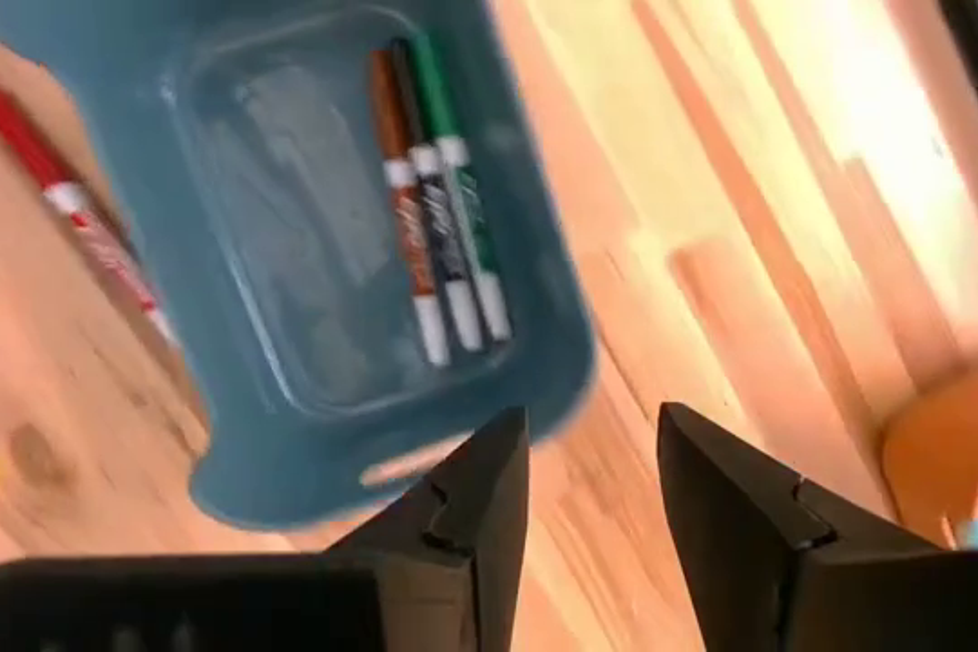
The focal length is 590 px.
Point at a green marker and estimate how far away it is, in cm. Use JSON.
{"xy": [433, 87], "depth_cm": 24.9}
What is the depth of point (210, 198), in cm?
24.7
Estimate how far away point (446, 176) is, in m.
0.25
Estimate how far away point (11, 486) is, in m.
0.26
